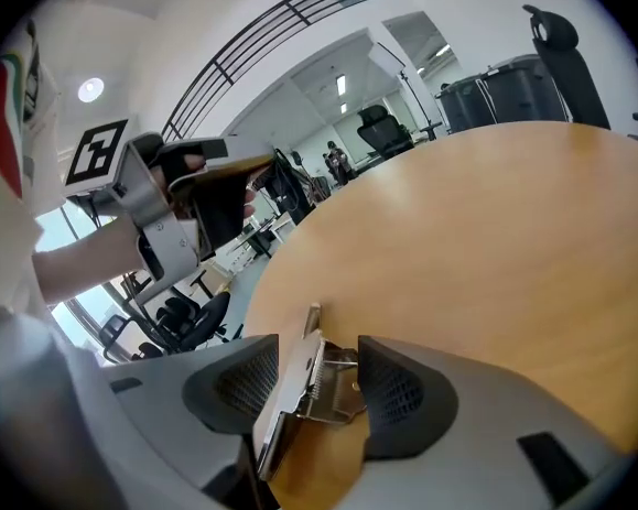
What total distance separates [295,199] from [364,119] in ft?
3.681

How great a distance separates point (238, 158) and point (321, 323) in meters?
0.218

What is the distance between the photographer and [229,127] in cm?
220.1

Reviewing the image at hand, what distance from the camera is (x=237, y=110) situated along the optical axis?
78.53 inches

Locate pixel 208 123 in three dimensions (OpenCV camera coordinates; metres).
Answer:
(-1.902, -2.240, 2.106)

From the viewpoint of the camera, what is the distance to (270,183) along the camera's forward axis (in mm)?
1763

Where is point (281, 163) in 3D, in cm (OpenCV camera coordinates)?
(-41.0, -99.3, 165.5)

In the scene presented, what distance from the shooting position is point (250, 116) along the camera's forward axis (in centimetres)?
252.3

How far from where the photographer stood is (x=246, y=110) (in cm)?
205.0

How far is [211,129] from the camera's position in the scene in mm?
2162

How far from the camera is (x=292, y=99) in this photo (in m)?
2.704

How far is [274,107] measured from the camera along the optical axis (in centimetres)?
266.9

